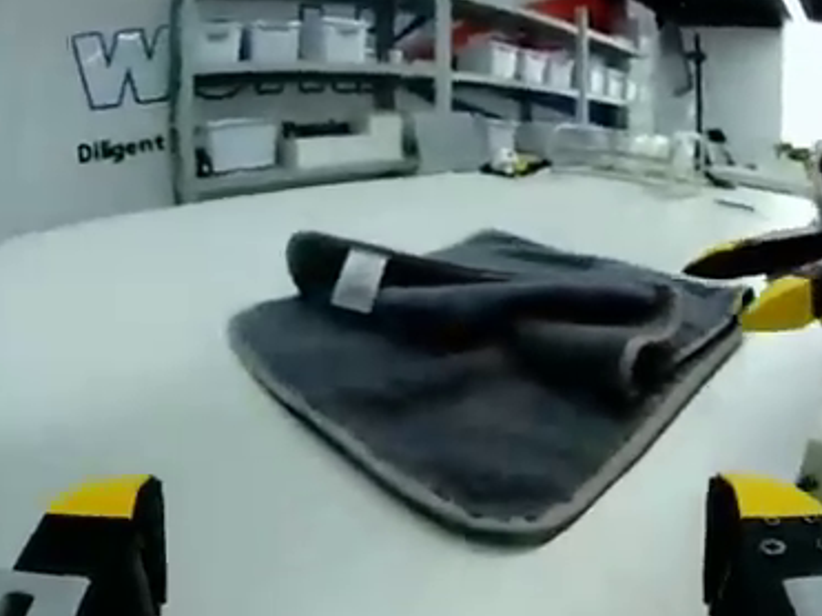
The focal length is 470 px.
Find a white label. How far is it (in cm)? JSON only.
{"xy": [357, 280], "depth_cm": 36.9}
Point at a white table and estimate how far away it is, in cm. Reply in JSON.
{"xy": [47, 371], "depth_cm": 27.2}
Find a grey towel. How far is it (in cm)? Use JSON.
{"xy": [468, 380], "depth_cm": 28.2}
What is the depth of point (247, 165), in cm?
234.5
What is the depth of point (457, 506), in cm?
18.1
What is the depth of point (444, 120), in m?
2.554
